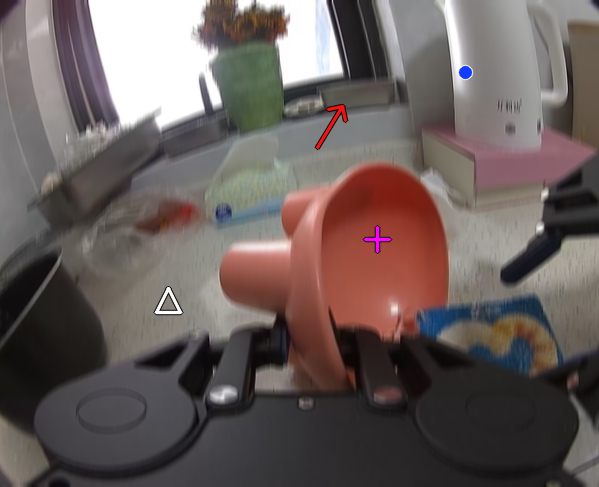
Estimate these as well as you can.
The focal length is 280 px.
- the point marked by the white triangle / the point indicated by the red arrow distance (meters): 0.401
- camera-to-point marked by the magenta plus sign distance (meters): 0.183
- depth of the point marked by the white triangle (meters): 0.294
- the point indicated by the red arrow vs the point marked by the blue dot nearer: point marked by the blue dot
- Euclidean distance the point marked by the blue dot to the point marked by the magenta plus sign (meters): 0.291
